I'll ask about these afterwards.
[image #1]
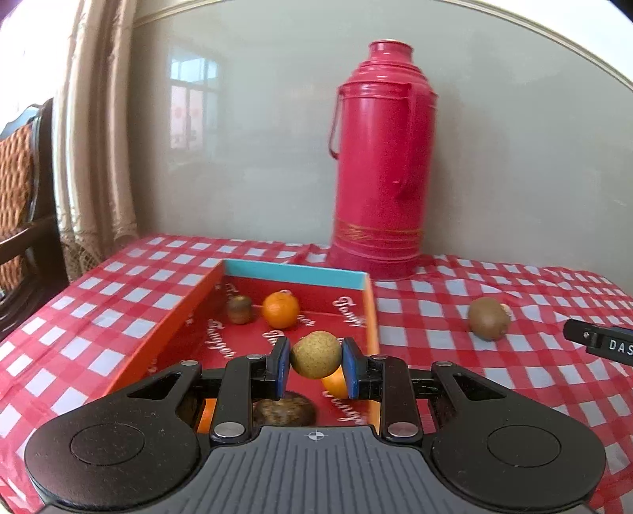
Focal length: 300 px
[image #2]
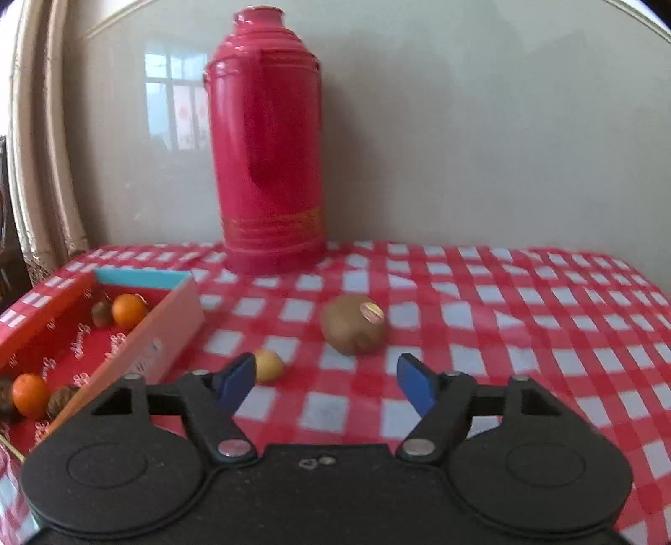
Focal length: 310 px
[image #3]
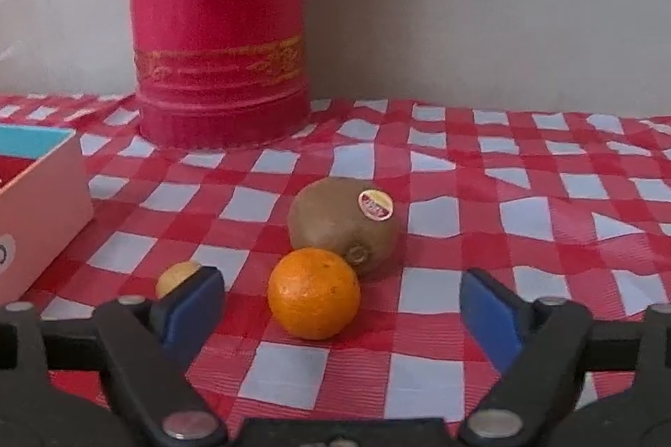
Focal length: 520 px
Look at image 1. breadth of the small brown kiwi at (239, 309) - 27 mm.
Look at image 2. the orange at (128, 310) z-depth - 276 mm.
